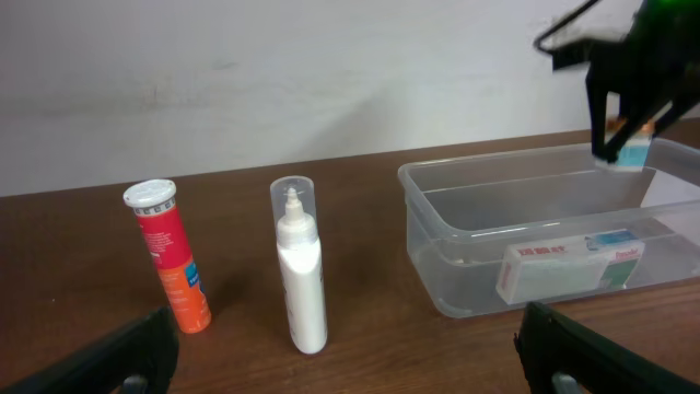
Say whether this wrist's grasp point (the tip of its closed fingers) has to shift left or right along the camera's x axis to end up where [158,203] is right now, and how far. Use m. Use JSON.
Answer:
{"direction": "left", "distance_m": 0.134}

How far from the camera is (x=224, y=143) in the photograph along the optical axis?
1.945ft

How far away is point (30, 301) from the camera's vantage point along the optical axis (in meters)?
0.357

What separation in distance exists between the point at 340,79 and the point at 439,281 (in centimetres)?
39.6

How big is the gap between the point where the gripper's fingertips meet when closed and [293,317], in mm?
189

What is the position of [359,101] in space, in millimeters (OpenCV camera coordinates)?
(15, -165, 606)

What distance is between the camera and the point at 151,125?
554 millimetres

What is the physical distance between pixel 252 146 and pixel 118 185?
0.738 ft

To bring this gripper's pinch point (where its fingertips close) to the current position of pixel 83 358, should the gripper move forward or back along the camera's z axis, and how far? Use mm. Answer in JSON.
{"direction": "back", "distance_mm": 30}

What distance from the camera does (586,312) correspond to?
1.035 feet

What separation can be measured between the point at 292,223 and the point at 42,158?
0.539 m

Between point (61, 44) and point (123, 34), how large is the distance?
0.081m

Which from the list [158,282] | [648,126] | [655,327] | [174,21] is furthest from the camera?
[174,21]

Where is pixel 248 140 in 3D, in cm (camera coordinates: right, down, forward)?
(-17.2, -9.6, 59.8)

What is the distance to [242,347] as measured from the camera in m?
0.299

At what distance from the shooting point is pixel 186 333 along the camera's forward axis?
313mm

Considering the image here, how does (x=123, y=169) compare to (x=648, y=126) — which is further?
(x=123, y=169)

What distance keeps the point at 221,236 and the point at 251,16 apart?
0.320m

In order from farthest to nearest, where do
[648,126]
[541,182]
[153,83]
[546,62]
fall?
[546,62] → [153,83] → [541,182] → [648,126]

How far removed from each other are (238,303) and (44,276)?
23.7cm

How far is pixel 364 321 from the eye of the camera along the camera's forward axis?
318mm

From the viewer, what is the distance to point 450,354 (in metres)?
0.286

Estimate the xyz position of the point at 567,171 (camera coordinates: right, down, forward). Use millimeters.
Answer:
(245, -30, 399)

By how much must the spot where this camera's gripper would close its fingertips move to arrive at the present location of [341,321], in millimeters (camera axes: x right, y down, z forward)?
(-7, 77, 224)

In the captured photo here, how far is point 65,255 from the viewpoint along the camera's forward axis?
423 mm

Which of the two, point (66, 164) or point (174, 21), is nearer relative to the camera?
point (174, 21)

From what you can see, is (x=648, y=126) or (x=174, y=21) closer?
(x=648, y=126)
